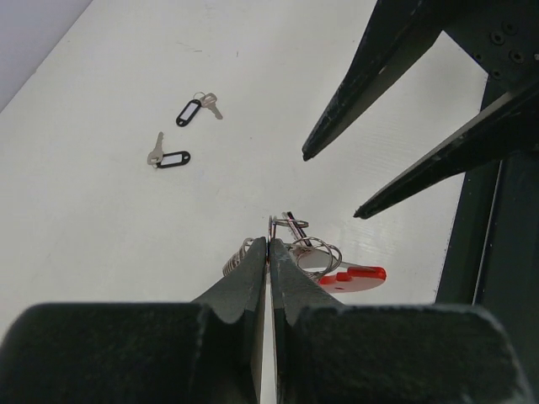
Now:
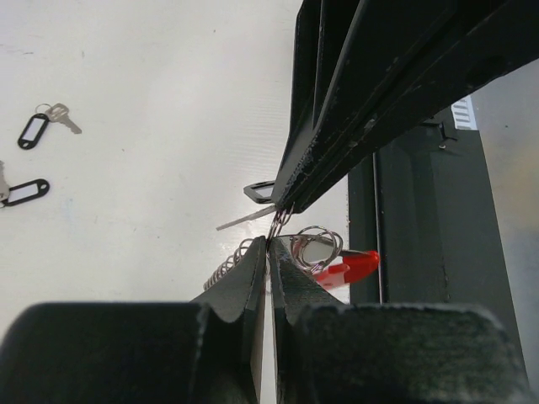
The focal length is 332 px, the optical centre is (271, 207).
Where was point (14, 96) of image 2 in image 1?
[182, 84]
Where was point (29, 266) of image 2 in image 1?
[163, 216]
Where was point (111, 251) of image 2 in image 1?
[223, 219]
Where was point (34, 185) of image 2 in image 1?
[180, 155]
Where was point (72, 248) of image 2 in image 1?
[195, 210]
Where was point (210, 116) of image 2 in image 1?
hidden
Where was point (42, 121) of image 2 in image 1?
[196, 106]
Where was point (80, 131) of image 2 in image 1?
[221, 117]
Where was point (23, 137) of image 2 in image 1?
[180, 116]
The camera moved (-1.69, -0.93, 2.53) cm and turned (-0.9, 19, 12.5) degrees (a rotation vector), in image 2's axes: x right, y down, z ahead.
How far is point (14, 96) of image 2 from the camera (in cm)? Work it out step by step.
In image 1: (182, 84)
Lens distortion: small
Without the rotation = (182, 84) rotated by (0.9, -19, -12.5) degrees = (14, 95)
Disparity in y = 95 − 96 = -1 px, too small to triangulate
Depth ≈ 39.3 cm
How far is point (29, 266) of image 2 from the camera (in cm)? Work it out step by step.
In image 1: (163, 216)
Lens distortion: small
Without the rotation = (163, 216) rotated by (0.9, -19, -12.5) degrees = (27, 253)
Disparity in y = 253 − 266 = -13 px
Pixels from centre = 253 − 207 = 46 px
Depth = (focal length × move down − pixels from centre × move ahead) / disparity = (332 × (-0.93) − 46 × 2.53) / (-13) = (-308.76 − 116.38) / (-13) = -425.14 / (-13) = 32.7 cm
